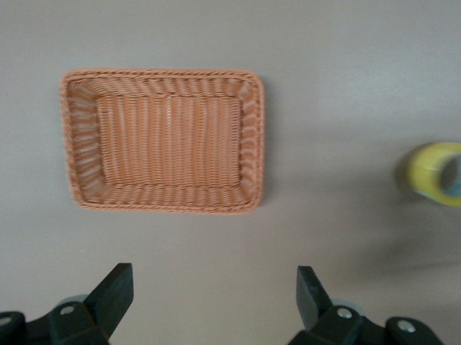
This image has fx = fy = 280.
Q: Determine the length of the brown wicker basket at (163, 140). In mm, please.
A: 348 millimeters.
